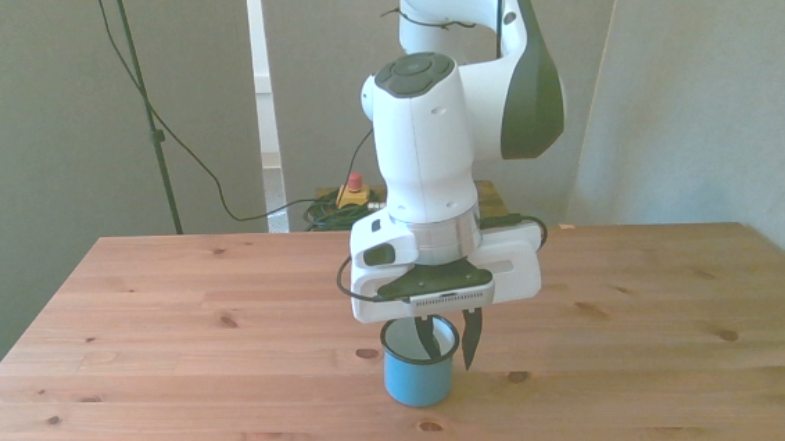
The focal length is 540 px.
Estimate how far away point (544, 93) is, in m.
0.485
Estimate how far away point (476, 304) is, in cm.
56.5
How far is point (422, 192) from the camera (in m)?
0.473
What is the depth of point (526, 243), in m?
0.523
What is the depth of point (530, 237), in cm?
52.7
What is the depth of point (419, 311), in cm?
57.1
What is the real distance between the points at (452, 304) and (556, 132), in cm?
19.5
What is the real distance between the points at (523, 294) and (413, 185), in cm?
18.0
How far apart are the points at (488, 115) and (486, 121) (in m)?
0.006
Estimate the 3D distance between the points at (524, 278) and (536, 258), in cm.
2.4
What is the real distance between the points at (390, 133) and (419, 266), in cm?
14.3
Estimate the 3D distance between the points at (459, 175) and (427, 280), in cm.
12.6
